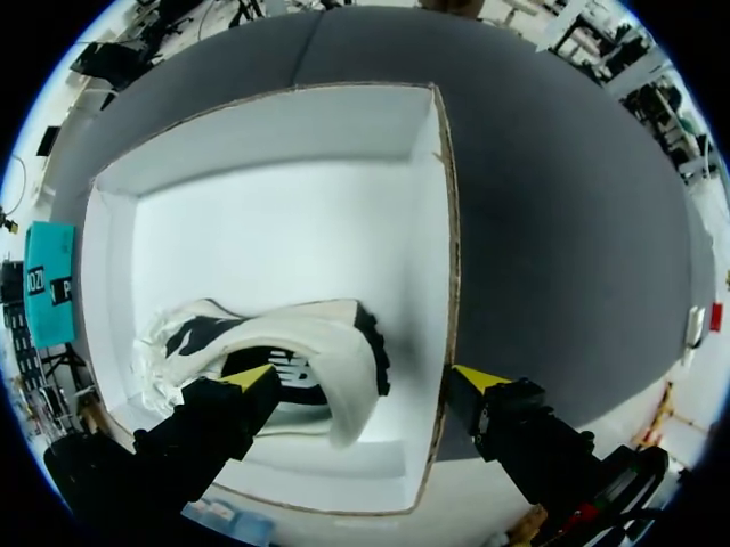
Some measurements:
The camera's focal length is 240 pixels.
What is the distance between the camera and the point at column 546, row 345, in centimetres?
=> About 21 cm.
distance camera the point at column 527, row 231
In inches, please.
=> About 8 in.
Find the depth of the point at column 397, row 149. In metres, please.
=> About 0.19 m.
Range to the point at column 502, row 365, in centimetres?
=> About 21 cm.
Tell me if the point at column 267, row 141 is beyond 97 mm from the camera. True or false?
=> True.
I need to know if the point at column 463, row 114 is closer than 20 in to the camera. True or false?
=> True.
